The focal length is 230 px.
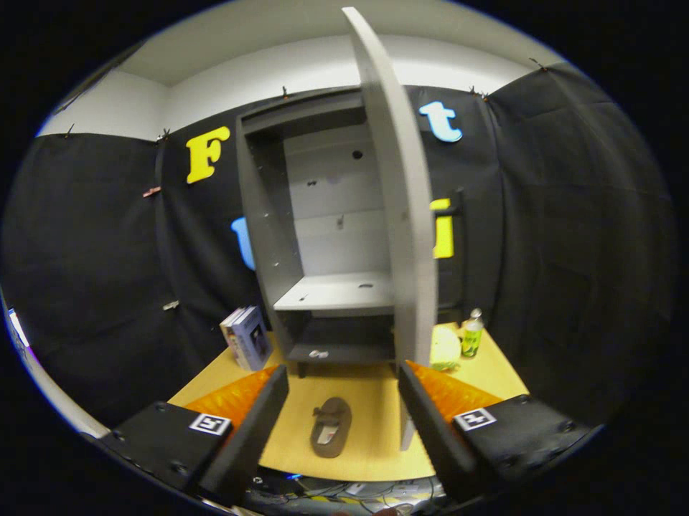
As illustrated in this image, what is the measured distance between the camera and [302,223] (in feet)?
2.481

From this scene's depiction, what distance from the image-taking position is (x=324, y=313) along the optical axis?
0.881m

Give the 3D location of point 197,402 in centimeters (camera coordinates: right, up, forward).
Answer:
(-7.2, -8.1, 7.2)

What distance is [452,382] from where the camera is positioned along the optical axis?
0.316 feet

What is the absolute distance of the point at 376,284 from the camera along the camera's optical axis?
64.1 centimetres

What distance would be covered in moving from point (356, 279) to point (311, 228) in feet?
0.793

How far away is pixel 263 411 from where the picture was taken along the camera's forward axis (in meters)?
0.081

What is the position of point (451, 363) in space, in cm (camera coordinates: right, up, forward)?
(29.9, -33.9, 53.3)

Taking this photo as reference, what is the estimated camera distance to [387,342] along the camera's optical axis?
660mm

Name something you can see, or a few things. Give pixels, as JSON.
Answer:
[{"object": "shoe cabinet", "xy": [323, 237]}, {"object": "bottle", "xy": [472, 333]}]

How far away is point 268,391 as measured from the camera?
0.098 m

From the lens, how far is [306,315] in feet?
2.711
